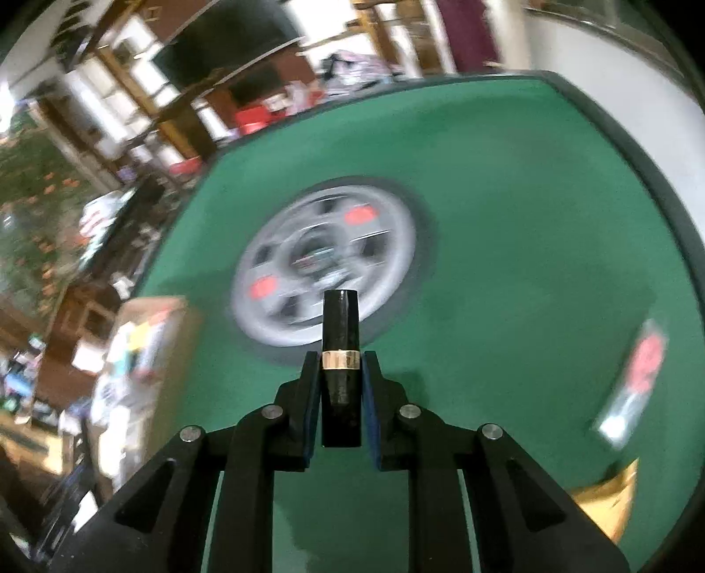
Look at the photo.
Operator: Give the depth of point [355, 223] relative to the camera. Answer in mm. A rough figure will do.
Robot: 263 millimeters
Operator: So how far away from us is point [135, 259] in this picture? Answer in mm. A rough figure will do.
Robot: 1763 millimeters
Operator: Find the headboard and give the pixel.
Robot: This photo doesn't show any headboard.
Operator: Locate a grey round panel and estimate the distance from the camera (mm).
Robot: [326, 265], 251 millimeters
